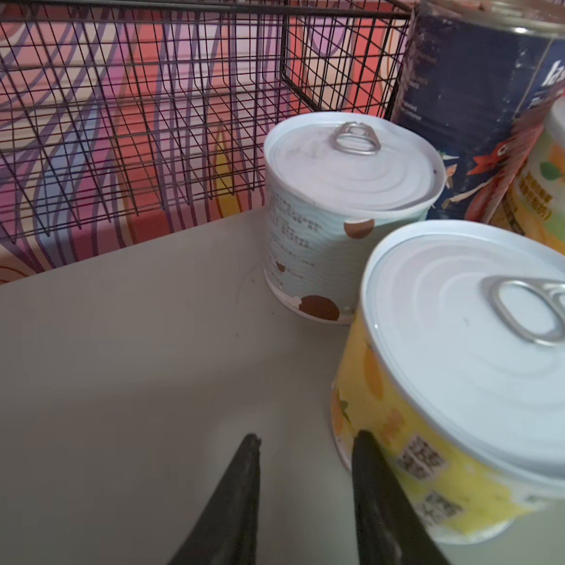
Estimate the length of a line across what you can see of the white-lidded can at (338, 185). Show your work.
Real size ≈ 9.3 cm
Opposite edges: (269, 286), (384, 119)
Apparent size = sqrt((384 - 269)^2 + (286 - 119)^2) = 203 px
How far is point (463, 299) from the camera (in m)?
0.089
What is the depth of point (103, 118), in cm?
30.2
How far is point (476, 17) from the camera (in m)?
0.126
